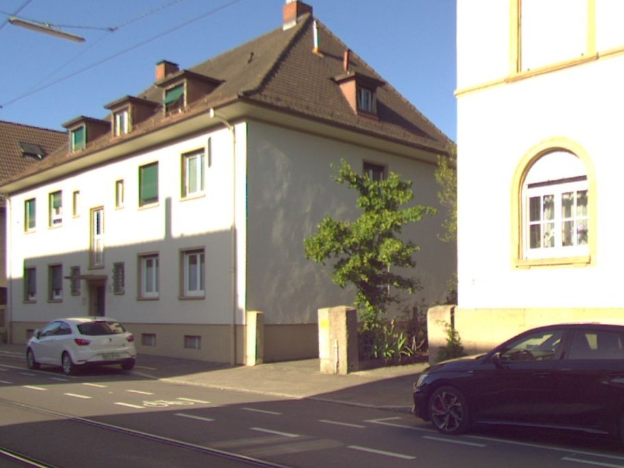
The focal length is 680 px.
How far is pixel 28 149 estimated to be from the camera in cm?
4542

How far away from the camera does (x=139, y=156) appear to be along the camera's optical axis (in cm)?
2413

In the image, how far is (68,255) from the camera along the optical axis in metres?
28.1

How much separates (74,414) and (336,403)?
4.34 m

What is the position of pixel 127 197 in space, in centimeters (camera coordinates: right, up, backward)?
(-611, 116, -2456)

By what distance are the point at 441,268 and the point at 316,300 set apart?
603cm

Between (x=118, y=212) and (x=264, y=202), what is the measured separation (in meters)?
7.72

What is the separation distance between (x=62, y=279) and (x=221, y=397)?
1630cm

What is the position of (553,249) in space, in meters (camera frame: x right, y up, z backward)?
(4.54, -0.25, -12.38)

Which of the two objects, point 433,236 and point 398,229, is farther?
point 433,236

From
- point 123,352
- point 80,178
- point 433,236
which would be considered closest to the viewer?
point 123,352

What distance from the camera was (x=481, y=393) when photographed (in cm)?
816

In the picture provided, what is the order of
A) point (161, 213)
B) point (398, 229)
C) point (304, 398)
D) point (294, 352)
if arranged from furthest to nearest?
point (161, 213), point (294, 352), point (398, 229), point (304, 398)

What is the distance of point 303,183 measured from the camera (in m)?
20.5

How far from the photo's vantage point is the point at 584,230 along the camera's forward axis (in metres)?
11.6

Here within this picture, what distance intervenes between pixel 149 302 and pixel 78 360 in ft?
18.5

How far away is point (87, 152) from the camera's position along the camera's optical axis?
1160 inches

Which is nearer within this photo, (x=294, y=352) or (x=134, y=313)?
(x=294, y=352)

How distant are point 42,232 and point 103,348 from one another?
45.0 ft

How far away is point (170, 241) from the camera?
2217cm

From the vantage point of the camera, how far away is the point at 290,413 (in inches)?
447

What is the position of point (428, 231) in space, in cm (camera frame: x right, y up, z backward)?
(415, 10, -2410)

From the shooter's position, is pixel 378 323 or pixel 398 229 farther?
pixel 378 323
